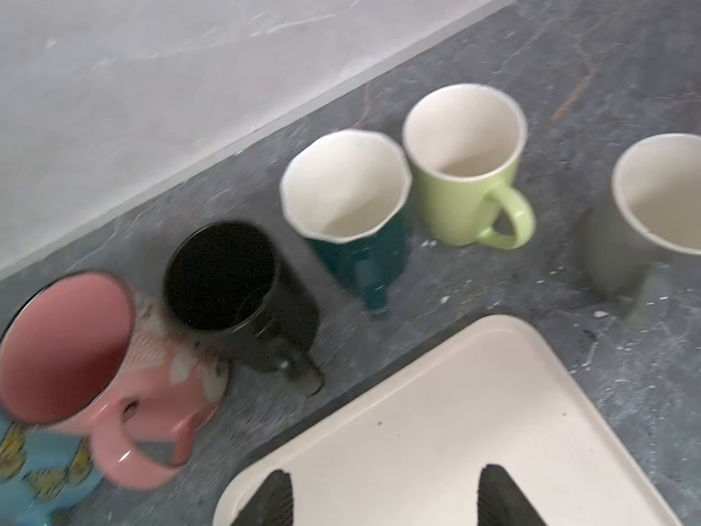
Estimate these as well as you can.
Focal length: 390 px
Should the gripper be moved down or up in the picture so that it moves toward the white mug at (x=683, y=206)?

up

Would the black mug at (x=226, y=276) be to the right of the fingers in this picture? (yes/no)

no

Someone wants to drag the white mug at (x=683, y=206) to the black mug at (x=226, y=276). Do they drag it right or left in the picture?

left

